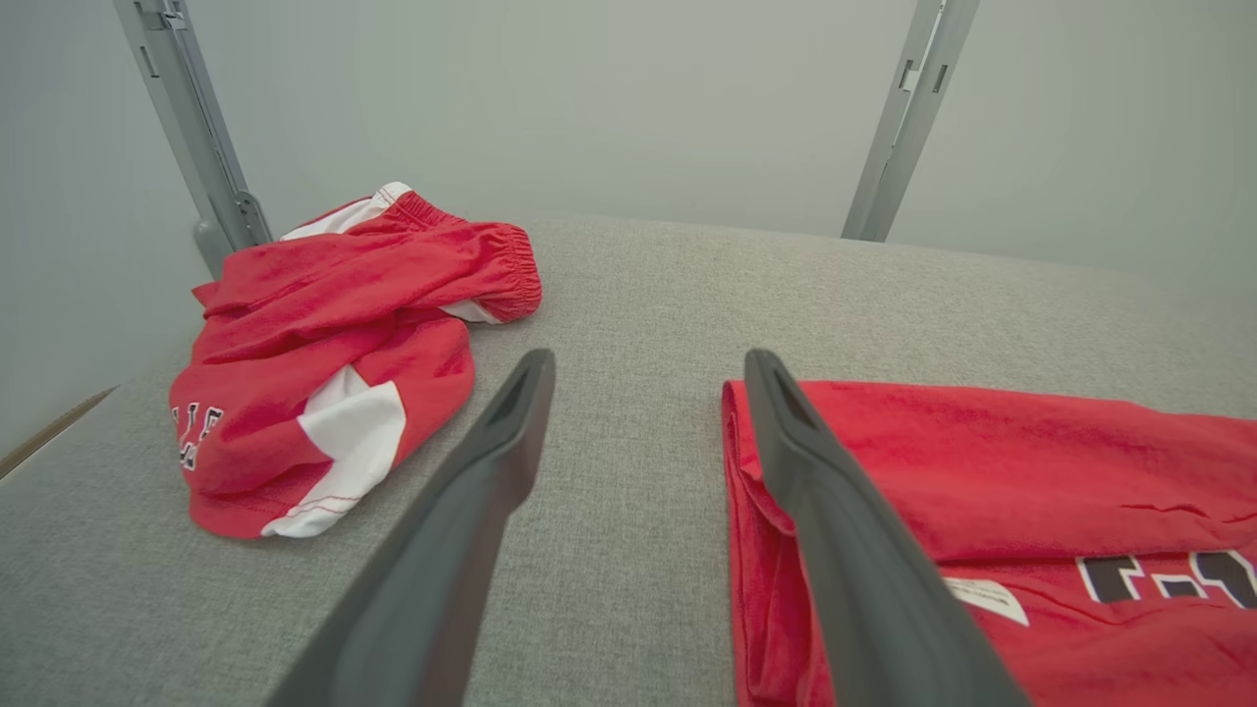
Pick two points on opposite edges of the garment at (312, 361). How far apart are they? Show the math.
Actual span ≈ 18.2 cm
Edge pixels: (185, 478), (466, 221)
Span in pixels = √((466 − 185)² + (478 − 221)²) = 381 px
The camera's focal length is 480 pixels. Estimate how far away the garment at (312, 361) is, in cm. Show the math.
Distance = focal length × actual span / span in pixels = 480 × 18.2 / 381 = 22.9 cm
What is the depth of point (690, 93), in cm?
65.1
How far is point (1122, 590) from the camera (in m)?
0.178
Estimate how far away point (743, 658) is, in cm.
15.9
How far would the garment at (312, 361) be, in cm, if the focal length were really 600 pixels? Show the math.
Distance = focal length × actual span / span in pixels = 600 × 18.2 / 381 = 28.7 cm
